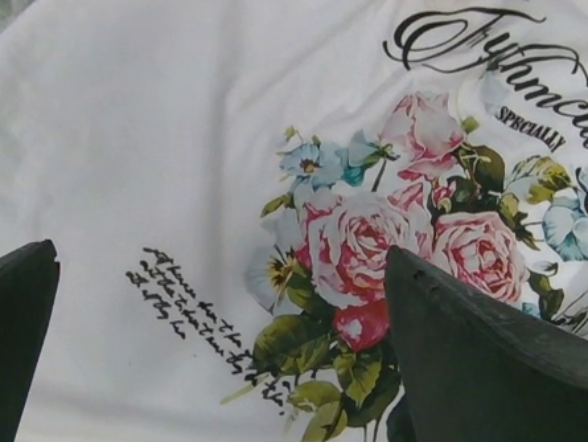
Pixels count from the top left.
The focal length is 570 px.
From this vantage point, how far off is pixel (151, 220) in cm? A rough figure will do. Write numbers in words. thirty centimetres
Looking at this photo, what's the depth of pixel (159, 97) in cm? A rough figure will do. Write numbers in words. thirty-one centimetres
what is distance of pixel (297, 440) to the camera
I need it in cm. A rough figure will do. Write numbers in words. thirty centimetres
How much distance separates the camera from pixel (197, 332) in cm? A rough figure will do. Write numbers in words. thirty centimetres
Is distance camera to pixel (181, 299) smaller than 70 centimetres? yes
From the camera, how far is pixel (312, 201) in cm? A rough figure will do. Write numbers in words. thirty-two centimetres
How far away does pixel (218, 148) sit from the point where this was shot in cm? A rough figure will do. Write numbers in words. thirty-one centimetres
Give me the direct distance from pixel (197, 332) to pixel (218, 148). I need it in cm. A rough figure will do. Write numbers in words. ten centimetres
